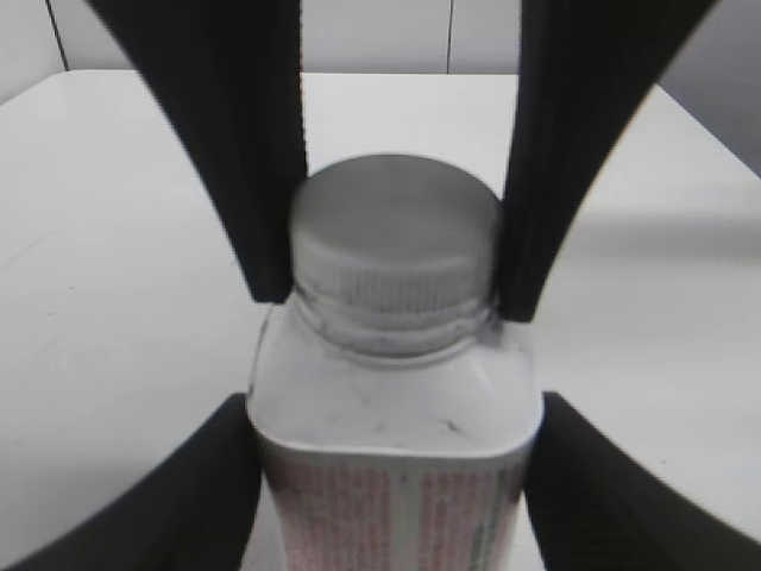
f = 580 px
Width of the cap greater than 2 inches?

no

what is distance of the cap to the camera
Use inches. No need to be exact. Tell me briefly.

Roughly 4 inches.

